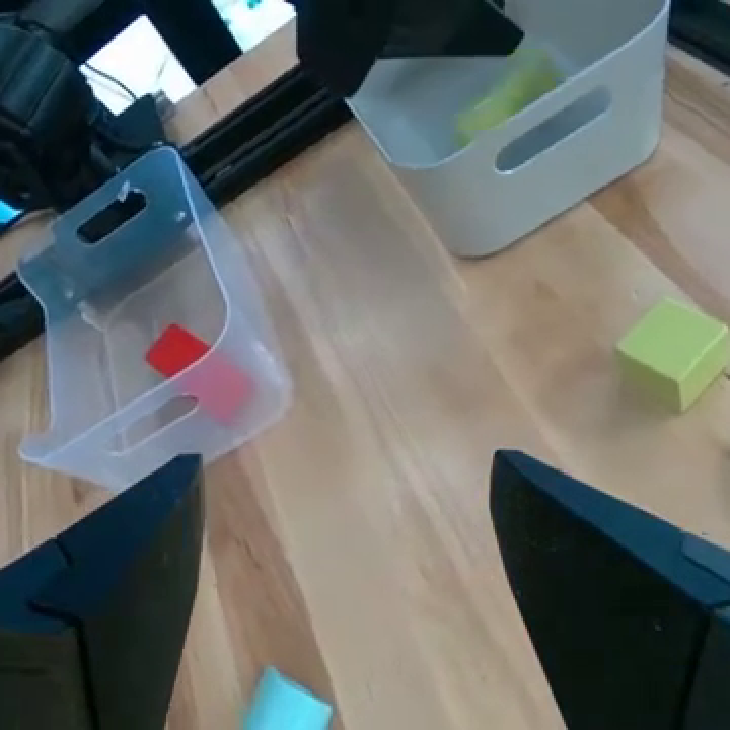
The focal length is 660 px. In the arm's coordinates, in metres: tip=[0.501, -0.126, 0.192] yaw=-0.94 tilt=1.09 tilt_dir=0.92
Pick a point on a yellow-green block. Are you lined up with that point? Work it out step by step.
Yellow-green block: pixel (674, 351)
Spot straight below the gripper: (566, 696)
Error right in the image ≈ 0.074 m
Error up in the image ≈ 0.111 m
Image right, in the arm's axes = (cos(yaw), sin(yaw)) = (cos(-0.94), sin(-0.94)) = (0.590, -0.808)
Image up, in the arm's axes = (-sin(yaw), cos(yaw)) = (0.808, 0.590)
Move = error right × image right + error up × image up = 0.074 × (0.590, -0.808) + 0.111 × (0.808, 0.590) = (0.133, 0.006) m
Target = tip + move = (0.501, -0.126) + (0.133, 0.006) = (0.634, -0.120) m
Distance to move = √(0.133² + 0.006²) = 0.133 m
Lined up (within 0.02 m)? 0.133 ≥ 0.02, so no
